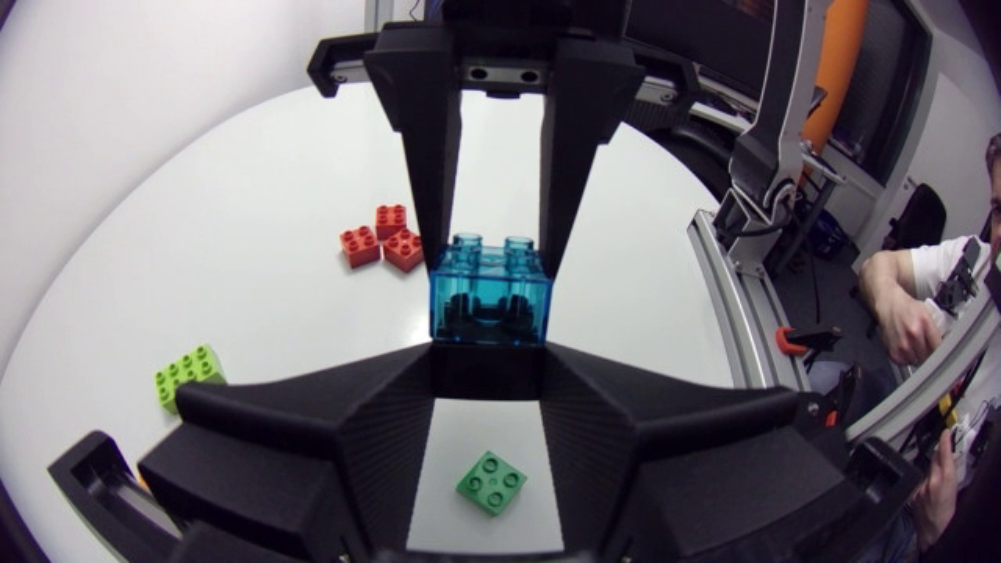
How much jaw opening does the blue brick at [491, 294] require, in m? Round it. 0.03 m
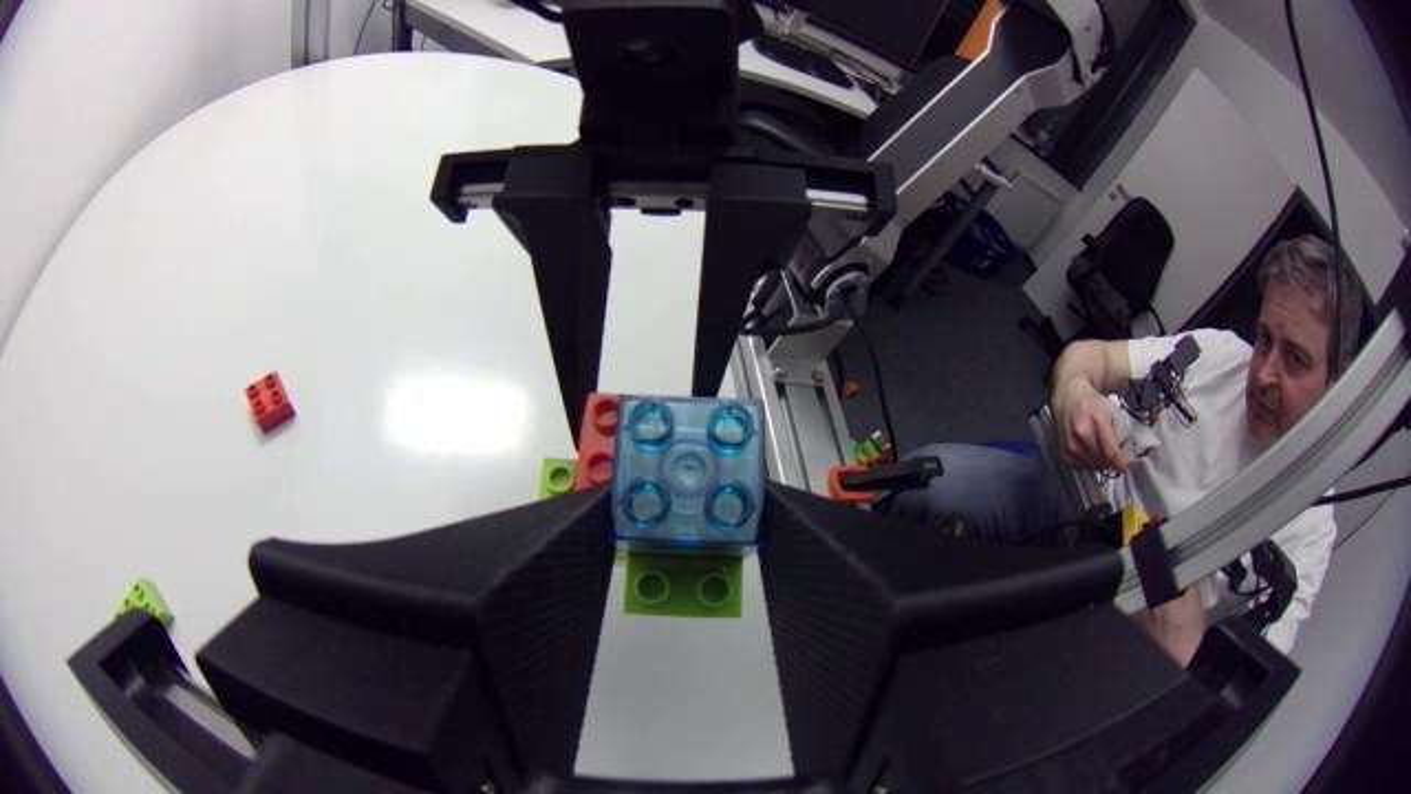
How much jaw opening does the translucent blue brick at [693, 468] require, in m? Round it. 0.03 m
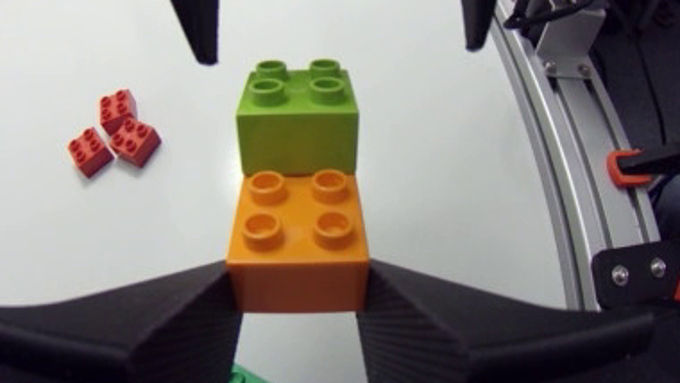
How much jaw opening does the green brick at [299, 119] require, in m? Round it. 0.03 m
